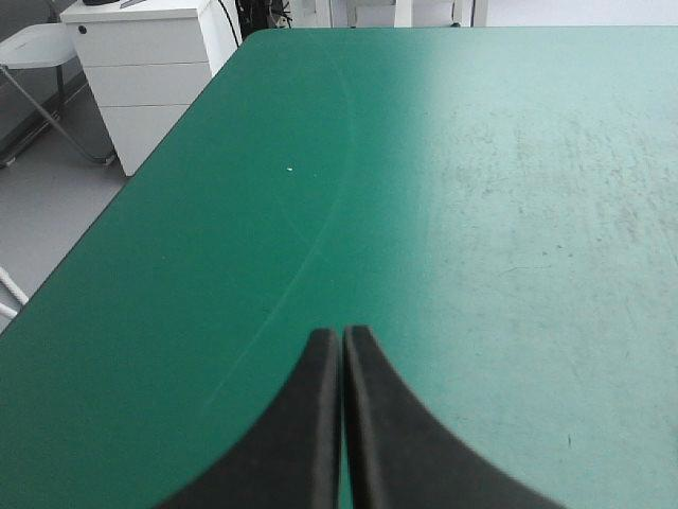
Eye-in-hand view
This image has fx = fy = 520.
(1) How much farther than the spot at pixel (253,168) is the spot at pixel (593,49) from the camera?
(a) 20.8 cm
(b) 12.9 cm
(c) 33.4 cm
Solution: b
